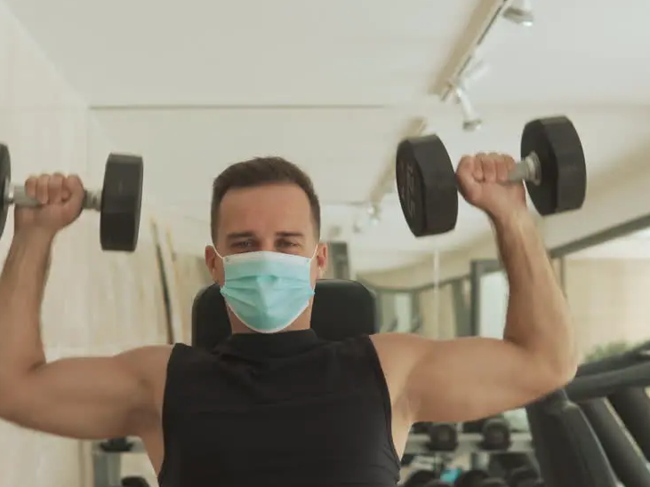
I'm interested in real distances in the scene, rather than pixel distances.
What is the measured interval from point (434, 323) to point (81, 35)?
6.87 feet

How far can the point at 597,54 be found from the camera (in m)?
3.33

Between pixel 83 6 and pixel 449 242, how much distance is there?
82.9 inches

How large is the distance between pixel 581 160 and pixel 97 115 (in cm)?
296

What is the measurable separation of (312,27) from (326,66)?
1.42 ft

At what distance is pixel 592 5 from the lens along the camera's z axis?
2800mm

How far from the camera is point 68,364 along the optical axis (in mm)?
1127

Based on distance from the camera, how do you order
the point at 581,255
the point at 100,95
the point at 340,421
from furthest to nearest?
the point at 581,255
the point at 100,95
the point at 340,421

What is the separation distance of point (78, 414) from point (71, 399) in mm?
21

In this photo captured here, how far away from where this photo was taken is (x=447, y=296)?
4.31 metres

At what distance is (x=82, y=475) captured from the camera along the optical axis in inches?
140

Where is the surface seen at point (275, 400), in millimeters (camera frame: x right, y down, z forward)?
(-57, 179, 1041)

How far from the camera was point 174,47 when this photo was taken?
3173mm

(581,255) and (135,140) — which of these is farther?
(581,255)

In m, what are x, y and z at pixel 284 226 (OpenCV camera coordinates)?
(-0.05, -0.02, 1.18)

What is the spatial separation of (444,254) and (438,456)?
944 millimetres

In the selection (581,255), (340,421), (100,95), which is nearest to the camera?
(340,421)

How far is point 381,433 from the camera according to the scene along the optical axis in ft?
3.45

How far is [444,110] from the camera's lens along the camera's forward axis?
4023 millimetres

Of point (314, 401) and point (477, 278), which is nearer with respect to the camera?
point (314, 401)

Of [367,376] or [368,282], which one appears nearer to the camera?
[367,376]

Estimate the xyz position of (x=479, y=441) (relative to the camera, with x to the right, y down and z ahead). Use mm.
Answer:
(693, 887, 4093)

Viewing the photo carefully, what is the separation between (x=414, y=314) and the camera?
4245 mm
